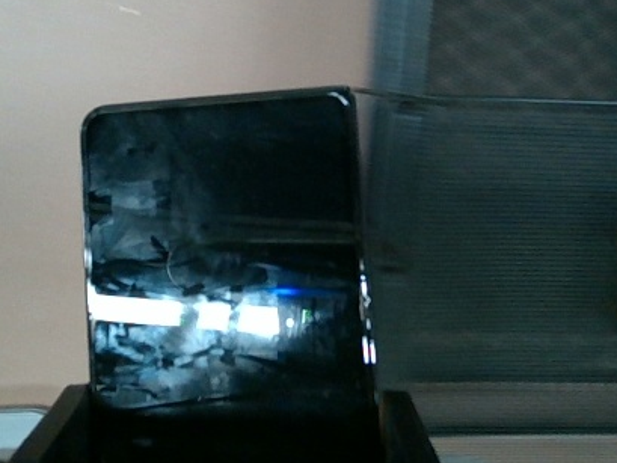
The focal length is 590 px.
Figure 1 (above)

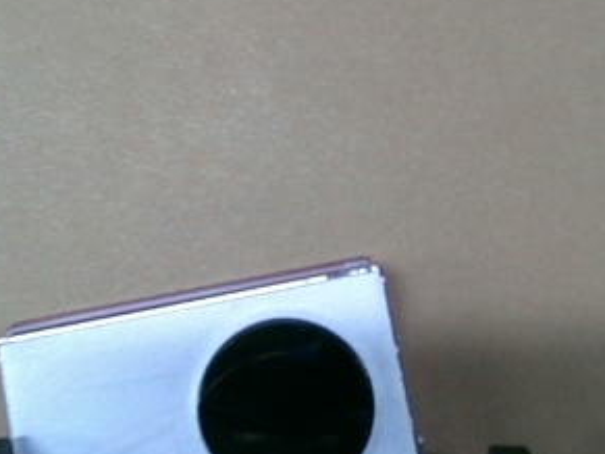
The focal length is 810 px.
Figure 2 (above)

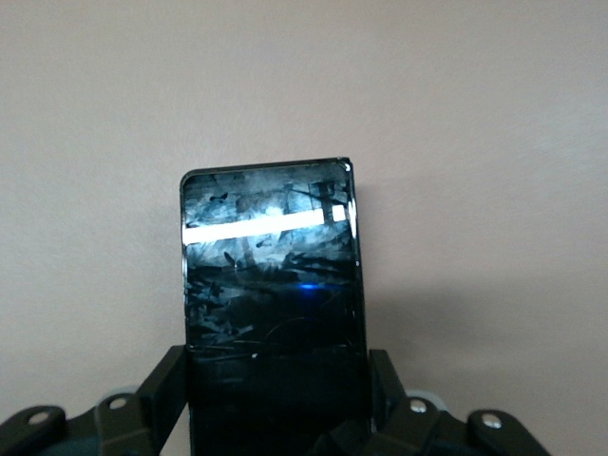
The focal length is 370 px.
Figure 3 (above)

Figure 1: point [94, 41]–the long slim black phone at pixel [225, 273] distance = 29.8 cm
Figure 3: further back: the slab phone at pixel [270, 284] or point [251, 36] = point [251, 36]
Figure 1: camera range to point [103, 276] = 15.2 cm
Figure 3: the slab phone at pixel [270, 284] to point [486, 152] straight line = 13.4 cm
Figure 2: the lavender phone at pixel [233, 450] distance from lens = 14.6 cm
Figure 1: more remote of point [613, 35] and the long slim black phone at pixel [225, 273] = point [613, 35]
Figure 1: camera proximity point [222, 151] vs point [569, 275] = point [222, 151]
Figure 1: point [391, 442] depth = 13.6 cm
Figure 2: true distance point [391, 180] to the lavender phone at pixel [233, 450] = 6.2 cm
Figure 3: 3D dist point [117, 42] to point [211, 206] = 12.3 cm
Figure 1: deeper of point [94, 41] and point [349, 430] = point [94, 41]
